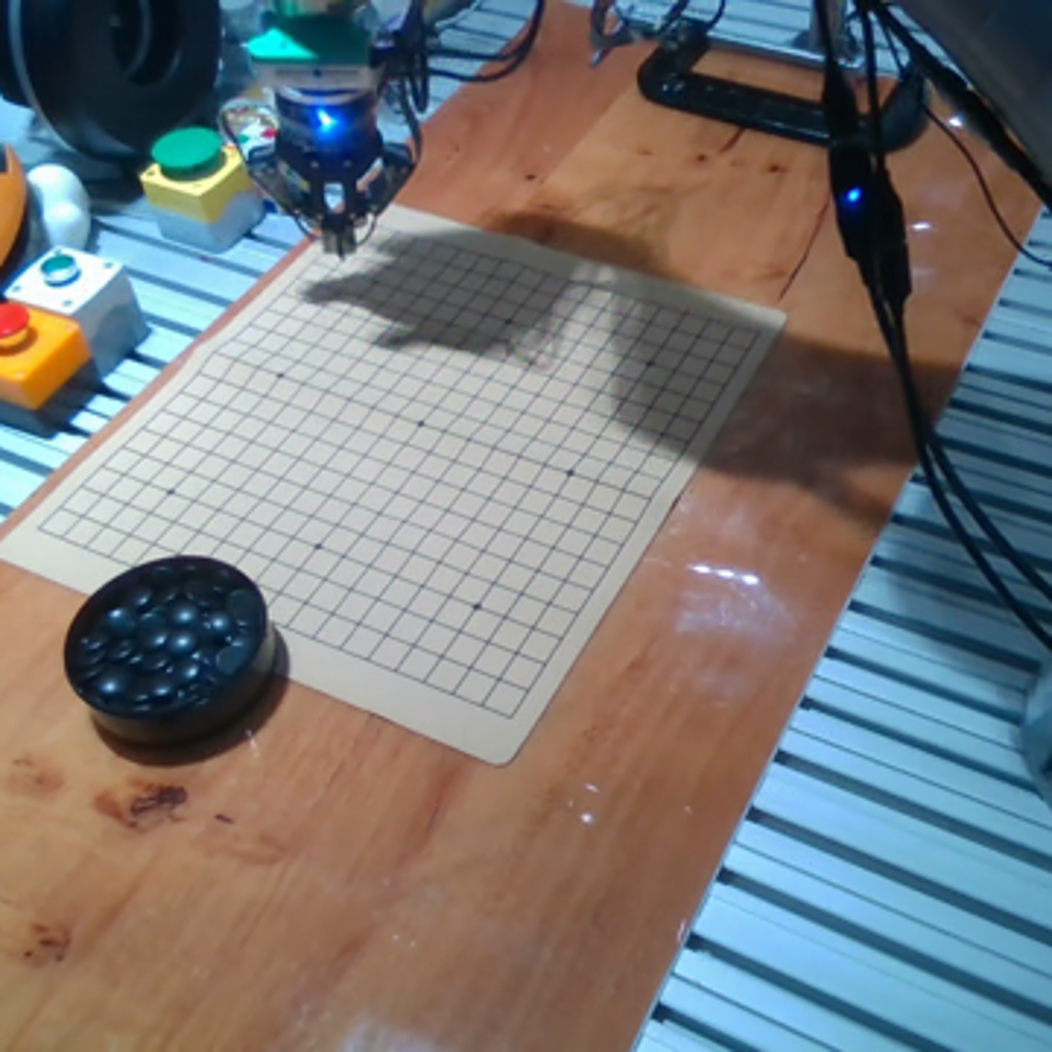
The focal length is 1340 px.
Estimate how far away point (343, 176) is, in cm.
107.9
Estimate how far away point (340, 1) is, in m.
0.924
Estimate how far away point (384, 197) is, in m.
1.108
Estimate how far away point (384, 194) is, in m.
1.106
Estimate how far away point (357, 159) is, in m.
1.075
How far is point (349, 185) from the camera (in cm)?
108.8
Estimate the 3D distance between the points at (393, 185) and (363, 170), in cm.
2.7
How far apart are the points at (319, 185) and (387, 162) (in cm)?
5.7
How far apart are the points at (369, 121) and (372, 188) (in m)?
0.092
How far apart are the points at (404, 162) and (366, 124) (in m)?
0.058
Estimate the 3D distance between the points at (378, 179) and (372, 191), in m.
0.012
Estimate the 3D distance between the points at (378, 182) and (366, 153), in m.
0.050
